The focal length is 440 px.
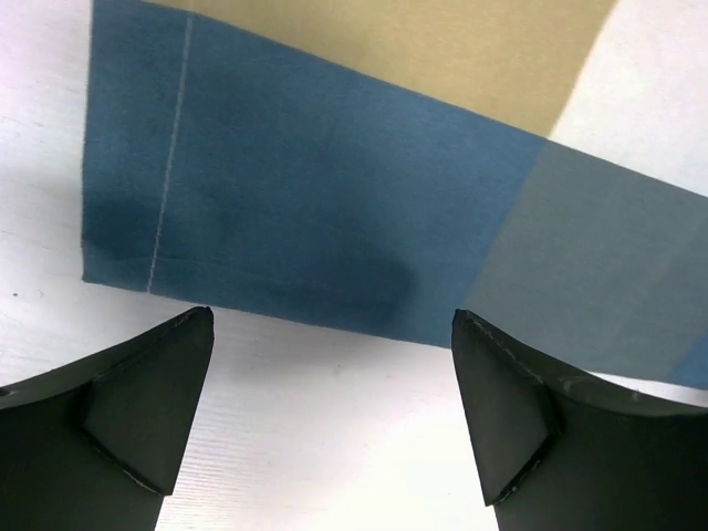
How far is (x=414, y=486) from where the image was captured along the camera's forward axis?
0.265 metres

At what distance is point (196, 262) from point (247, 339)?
0.043 metres

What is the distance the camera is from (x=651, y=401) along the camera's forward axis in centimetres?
7.2

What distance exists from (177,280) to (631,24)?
180 mm

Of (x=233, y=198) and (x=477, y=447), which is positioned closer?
(x=477, y=447)

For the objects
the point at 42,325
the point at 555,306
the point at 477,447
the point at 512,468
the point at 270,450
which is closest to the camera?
the point at 512,468

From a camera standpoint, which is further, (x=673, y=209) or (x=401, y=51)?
(x=673, y=209)

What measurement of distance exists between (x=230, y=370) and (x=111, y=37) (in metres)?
0.133

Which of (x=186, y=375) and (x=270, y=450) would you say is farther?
(x=270, y=450)

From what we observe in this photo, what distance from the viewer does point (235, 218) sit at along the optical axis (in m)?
0.154

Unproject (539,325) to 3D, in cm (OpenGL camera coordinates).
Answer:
(9.2, -2.7, -20.6)

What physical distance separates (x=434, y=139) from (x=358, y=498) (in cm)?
21.7

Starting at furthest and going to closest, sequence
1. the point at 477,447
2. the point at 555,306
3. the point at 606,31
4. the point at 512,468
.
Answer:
the point at 555,306, the point at 606,31, the point at 477,447, the point at 512,468

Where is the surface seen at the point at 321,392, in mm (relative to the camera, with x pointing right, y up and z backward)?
(-12, -59, -210)

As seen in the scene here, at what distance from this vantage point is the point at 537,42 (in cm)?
14.0

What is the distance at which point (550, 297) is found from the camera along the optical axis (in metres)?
0.197

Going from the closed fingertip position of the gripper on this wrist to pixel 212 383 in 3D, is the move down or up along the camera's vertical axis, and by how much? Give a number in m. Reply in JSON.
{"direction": "down", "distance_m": 0.035}

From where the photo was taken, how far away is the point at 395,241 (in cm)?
17.0

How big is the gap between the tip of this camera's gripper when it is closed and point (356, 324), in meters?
0.041

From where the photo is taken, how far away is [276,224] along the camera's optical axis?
158 millimetres

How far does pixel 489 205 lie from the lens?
0.550ft

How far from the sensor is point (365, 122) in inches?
5.68

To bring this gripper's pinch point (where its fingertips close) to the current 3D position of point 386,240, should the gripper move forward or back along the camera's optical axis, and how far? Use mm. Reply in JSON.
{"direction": "forward", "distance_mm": 19}

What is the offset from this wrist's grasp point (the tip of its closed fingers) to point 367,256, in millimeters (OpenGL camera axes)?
(14, 22, -22)

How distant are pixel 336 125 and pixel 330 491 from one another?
210mm

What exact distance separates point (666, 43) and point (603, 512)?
0.514 feet

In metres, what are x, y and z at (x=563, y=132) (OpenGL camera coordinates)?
(0.080, 0.050, -0.157)
